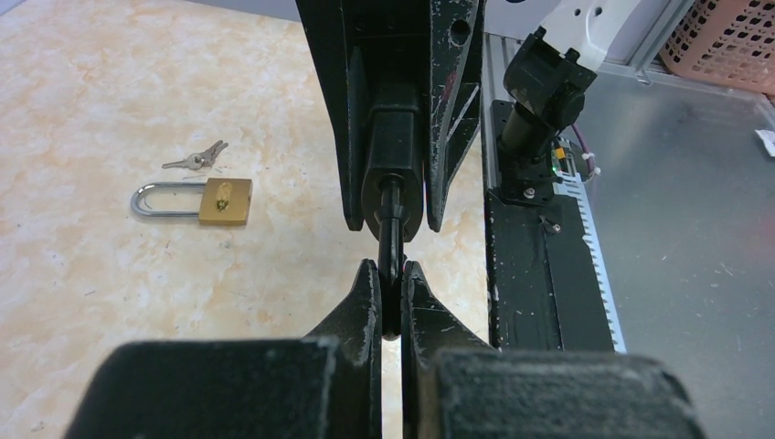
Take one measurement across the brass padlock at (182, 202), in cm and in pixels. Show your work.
Physical size ~ 11.7 cm
Opposite edges: (131, 202), (249, 202)
Apparent size = 249 - 131 = 118 px
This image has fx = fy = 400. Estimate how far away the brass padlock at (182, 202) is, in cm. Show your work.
Depth = focal length * physical size / apparent size = 400 * 11.7 / 118 = 39.7 cm
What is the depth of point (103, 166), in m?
0.43
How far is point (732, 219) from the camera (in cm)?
51.4
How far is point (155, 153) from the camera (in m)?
0.45
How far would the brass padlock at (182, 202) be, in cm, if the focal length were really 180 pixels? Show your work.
Depth = focal length * physical size / apparent size = 180 * 11.7 / 118 = 17.8 cm
